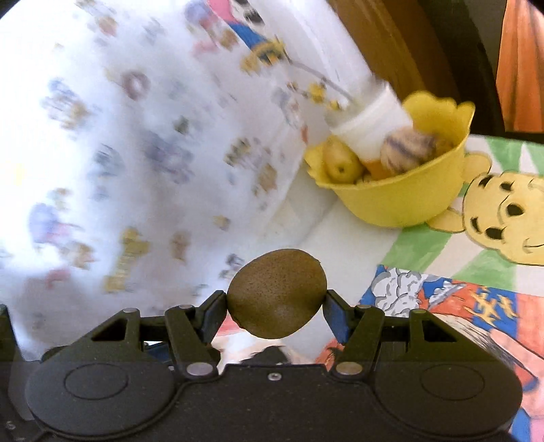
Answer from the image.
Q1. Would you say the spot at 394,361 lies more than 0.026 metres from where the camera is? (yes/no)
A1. Yes.

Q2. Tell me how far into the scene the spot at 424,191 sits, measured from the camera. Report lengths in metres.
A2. About 0.218 metres.

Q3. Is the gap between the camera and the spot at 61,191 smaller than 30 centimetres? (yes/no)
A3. Yes.

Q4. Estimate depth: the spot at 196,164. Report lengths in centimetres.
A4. About 27.2 centimetres.

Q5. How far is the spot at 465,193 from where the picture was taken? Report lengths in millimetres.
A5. About 248 millimetres.

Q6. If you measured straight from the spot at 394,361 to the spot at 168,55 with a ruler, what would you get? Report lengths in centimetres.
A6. About 33.4 centimetres.

